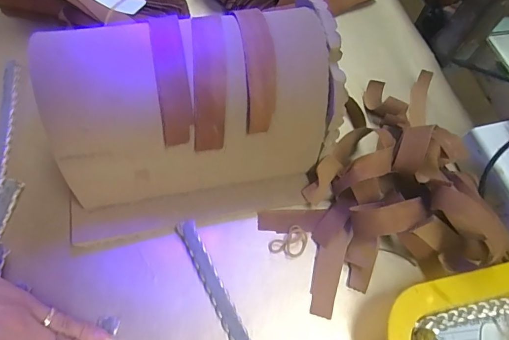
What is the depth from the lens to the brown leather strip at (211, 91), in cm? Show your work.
Opposite edges: (206, 16), (211, 151)
Real size across the line of sight ≈ 9.0 cm
Size in pixels = √((211 - 206)² + (151 - 16)²) = 135 px
Focal length ≈ 380 px
Distance = focal length · real size / size in pixels = 380 · 9.0 / 135 = 25.3 cm
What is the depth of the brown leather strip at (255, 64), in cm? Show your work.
Opposite edges: (253, 9), (265, 132)
Real size across the line of sight ≈ 8.4 cm
Size in pixels = √((265 - 253)² + (132 - 9)²) = 124 px
Distance = focal length · real size / size in pixels = 380 · 8.4 / 124 = 25.7 cm
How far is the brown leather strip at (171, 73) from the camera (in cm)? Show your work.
Opposite edges: (163, 17), (181, 144)
Real size across the line of sight ≈ 8.4 cm
Size in pixels = √((181 - 163)² + (144 - 17)²) = 128 px
Distance = focal length · real size / size in pixels = 380 · 8.4 / 128 = 24.9 cm
